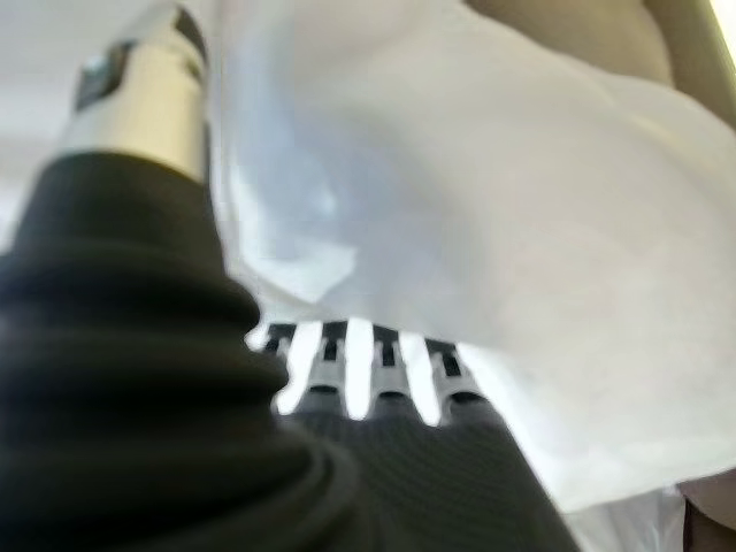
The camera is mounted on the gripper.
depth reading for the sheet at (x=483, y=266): 0.123 m
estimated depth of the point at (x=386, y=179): 0.118 m
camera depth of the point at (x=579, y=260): 0.127 m
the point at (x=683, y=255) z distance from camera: 0.130 m
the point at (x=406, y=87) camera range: 0.115 m
